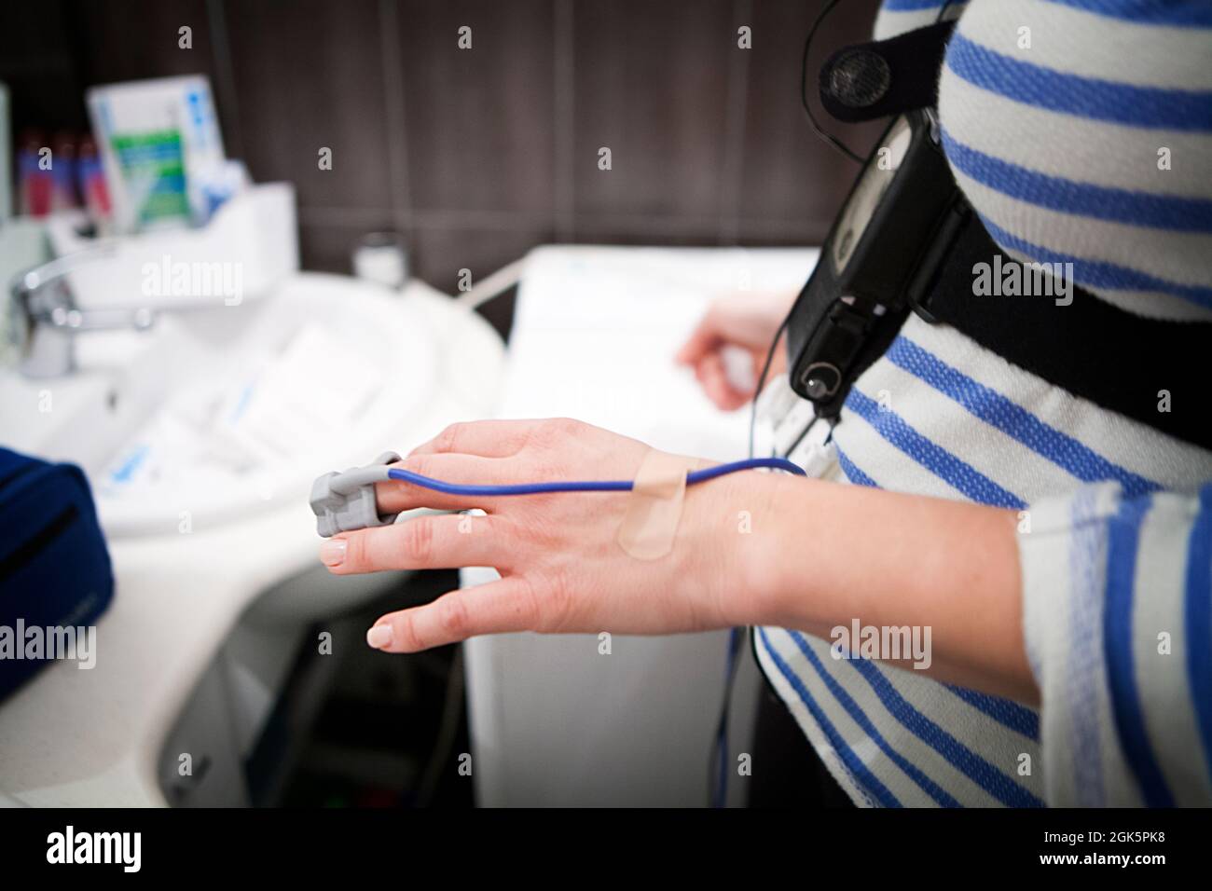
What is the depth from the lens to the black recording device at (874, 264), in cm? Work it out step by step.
Edges: (936, 124), (790, 388)
Actual size across the view ~ 17.0 cm
Size in pixels = sqrt((936 - 790)**2 + (388 - 124)**2) = 302 px
Focal length ~ 780 px
Distance from the camera = focal length * actual size / size in pixels = 780 * 17.0 / 302 = 43.9 cm
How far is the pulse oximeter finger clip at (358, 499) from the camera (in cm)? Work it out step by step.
Edges: (316, 521), (787, 458)
Actual size across the view ~ 22.7 cm
Size in pixels = sqrt((787 - 316)**2 + (521 - 458)**2) = 475 px
Distance from the camera = focal length * actual size / size in pixels = 780 * 22.7 / 475 = 37.3 cm
